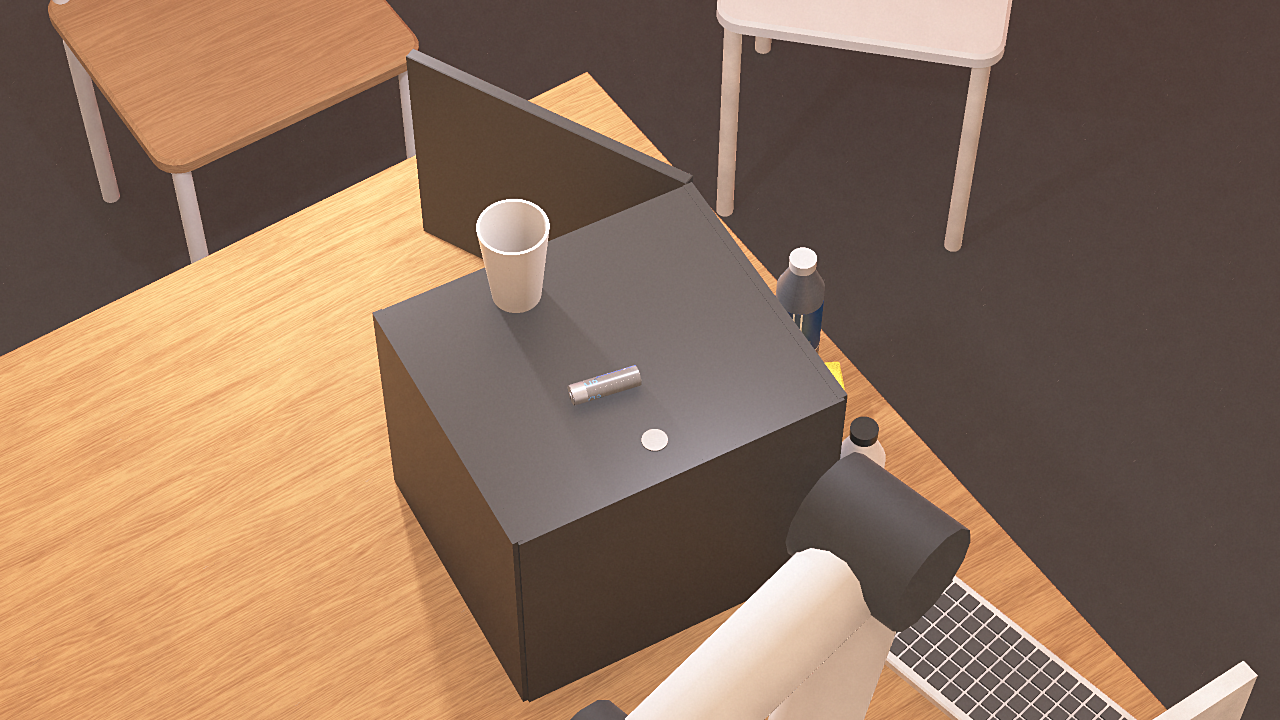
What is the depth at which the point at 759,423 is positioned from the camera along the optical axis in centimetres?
243.5

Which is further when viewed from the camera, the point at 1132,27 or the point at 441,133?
the point at 1132,27

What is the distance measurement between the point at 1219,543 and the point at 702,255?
1.49 m

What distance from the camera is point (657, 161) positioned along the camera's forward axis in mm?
2639

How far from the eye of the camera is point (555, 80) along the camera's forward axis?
432.7 centimetres

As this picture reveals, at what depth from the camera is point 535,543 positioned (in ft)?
7.75

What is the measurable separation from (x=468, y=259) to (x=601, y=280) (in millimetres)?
436

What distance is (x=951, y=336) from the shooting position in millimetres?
3992

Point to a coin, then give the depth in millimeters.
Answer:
[654, 440], 2419 millimeters

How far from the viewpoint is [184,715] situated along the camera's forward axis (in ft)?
8.45

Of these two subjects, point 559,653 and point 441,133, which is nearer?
point 559,653

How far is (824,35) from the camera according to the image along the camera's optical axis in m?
3.76

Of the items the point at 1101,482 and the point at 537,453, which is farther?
the point at 1101,482

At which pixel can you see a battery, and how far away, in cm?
[604,385], 243.8 cm

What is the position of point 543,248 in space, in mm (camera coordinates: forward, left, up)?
(2448, 94, 109)

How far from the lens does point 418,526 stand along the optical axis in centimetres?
271.8

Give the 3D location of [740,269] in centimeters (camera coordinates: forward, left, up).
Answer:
(255.1, -10.2, 9.2)

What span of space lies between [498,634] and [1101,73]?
7.075ft

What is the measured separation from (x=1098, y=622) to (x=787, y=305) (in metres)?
1.13
